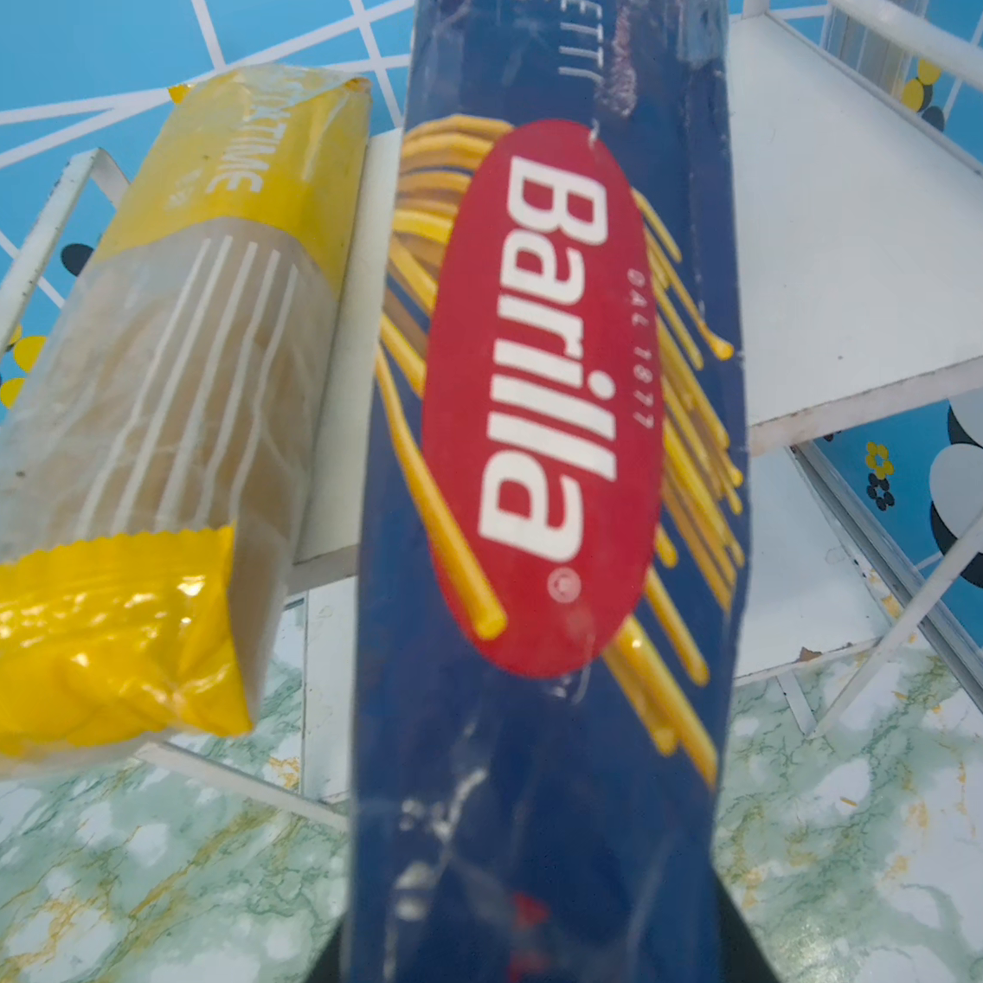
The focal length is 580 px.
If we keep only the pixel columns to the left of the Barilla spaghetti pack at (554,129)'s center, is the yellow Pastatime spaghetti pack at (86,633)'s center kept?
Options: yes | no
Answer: yes
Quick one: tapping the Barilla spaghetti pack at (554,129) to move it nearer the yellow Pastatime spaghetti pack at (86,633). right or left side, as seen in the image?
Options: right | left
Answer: right
